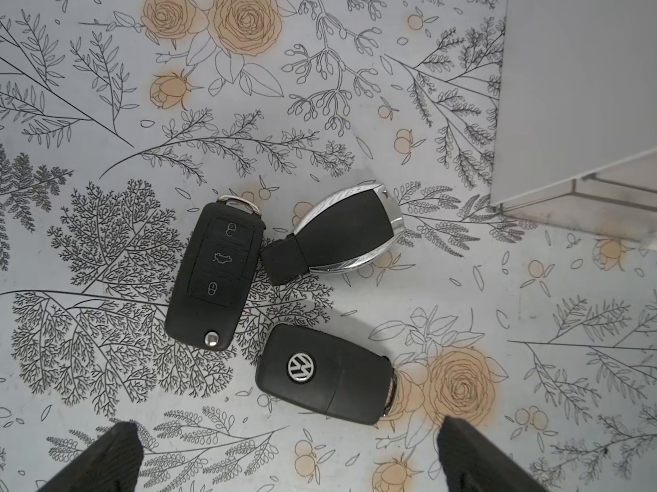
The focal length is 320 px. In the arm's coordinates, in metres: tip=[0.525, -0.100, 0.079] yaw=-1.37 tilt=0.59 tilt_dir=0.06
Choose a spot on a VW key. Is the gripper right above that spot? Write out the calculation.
VW key: at (324, 373)
Spot straight below the gripper: (274, 385)
Gap right in the picture ≈ 0.024 m
Gap up in the picture ≈ 0.005 m
Picture right, in the arm's axes = (cos(yaw), sin(yaw)) = (cos(-1.37), sin(-1.37)) = (0.199, -0.980)
Picture up, in the arm's axes = (-sin(yaw), cos(yaw)) = (0.980, 0.199)
Move = gap right × picture right + gap up × picture up = 0.024 × (0.199, -0.980) + 0.005 × (0.980, 0.199) = (0.010, -0.023) m
Goal = tip + move = (0.525, -0.100) + (0.010, -0.023) = (0.535, -0.123) m
Distance to move = √(0.010² + (-0.023)²) = 0.025 m
Lined up (within 0.02 m)? 0.025 ≥ 0.02, so no
